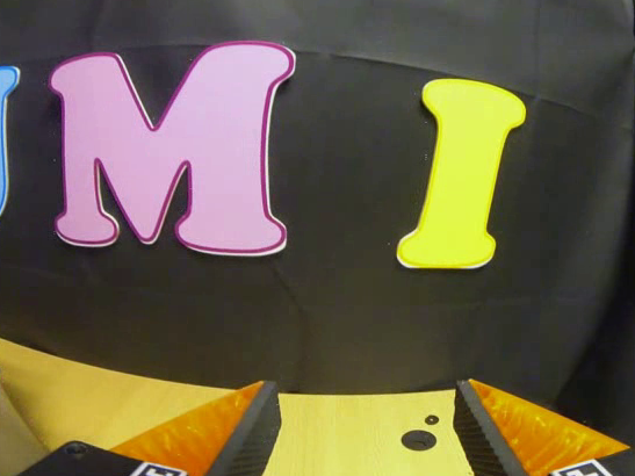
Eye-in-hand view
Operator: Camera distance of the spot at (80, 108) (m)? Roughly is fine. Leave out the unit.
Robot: 0.40
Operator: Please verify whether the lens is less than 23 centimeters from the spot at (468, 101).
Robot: no
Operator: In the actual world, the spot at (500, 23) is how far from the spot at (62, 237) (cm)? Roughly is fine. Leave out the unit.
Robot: 76
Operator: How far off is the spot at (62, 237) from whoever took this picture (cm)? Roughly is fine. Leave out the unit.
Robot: 47
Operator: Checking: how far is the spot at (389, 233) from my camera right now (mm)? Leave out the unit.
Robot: 504
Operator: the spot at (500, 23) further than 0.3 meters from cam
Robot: yes
